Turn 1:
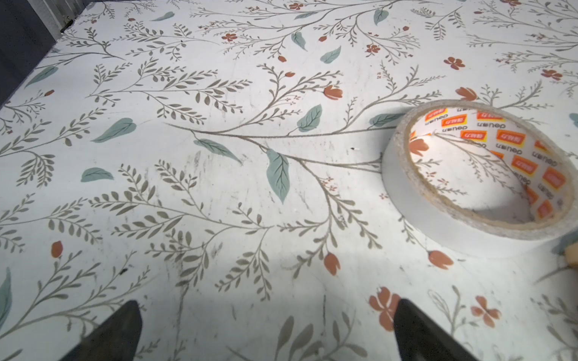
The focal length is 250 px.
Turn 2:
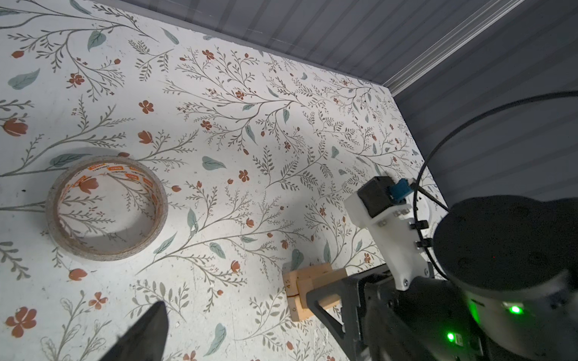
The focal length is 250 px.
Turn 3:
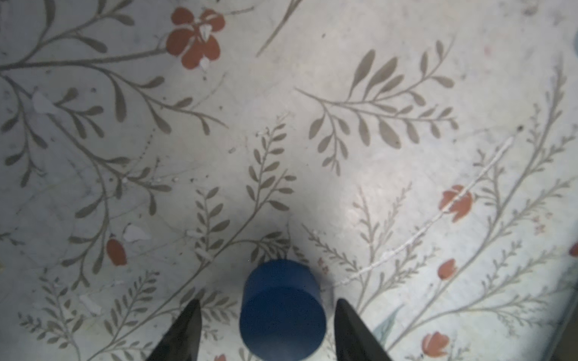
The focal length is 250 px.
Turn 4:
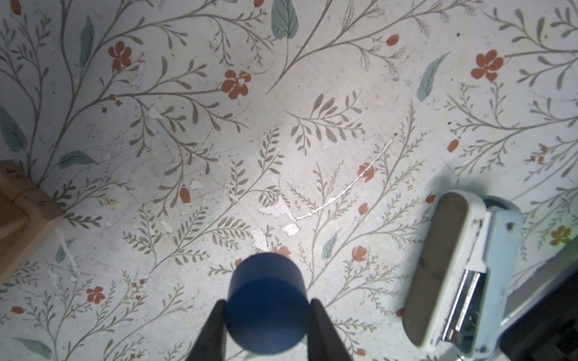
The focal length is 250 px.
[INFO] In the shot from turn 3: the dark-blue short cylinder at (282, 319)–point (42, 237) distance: 10 cm.
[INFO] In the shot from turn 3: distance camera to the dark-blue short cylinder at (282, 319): 9 cm.
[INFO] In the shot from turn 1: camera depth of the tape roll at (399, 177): 15 cm.
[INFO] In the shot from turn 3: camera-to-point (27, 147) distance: 8 cm.
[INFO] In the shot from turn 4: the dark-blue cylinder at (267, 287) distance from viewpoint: 9 cm.
